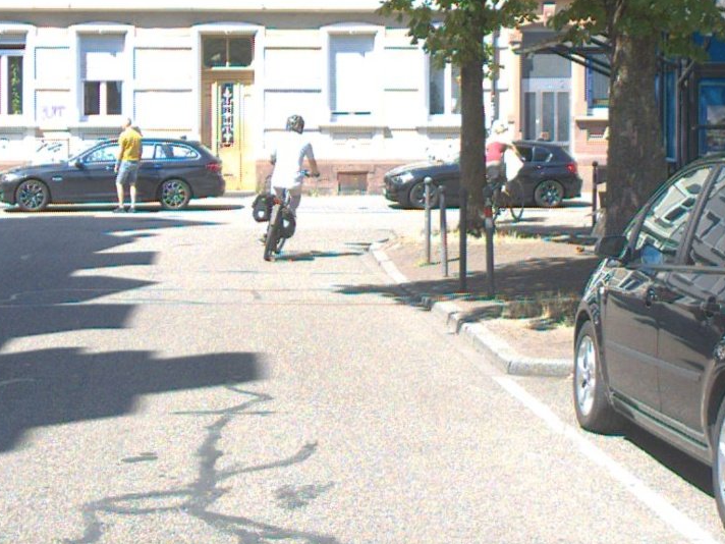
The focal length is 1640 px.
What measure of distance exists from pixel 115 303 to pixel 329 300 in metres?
2.16

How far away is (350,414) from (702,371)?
8.88 ft

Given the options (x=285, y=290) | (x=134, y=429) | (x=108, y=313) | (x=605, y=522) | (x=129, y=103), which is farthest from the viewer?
(x=129, y=103)

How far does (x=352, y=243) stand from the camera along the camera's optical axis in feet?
79.8

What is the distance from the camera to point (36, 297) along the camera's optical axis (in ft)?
54.8

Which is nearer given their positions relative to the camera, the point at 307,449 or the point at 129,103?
the point at 307,449

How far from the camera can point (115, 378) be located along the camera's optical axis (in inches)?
436

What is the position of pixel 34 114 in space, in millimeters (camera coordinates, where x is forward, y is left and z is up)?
(38878, 7846, 3572)

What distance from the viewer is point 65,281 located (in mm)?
18318

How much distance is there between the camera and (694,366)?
25.2 ft

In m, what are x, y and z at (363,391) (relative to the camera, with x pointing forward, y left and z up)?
(10.81, 0.00, -0.74)

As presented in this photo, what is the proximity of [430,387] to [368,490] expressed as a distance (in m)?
3.33

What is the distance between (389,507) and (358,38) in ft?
108

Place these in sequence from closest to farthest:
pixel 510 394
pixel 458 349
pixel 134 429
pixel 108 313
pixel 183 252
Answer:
pixel 134 429 < pixel 510 394 < pixel 458 349 < pixel 108 313 < pixel 183 252

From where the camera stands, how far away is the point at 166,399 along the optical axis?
10197 mm

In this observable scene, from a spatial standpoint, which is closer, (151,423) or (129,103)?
(151,423)

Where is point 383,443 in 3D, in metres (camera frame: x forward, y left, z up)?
(8.92, -0.11, -0.87)

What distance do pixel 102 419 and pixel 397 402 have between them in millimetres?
1909

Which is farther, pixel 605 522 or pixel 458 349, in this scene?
pixel 458 349

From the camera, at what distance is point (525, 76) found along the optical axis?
40183 millimetres

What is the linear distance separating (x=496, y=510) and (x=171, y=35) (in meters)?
32.9

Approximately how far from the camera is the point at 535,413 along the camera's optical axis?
10.1 meters

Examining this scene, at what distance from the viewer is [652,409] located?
29.5 feet
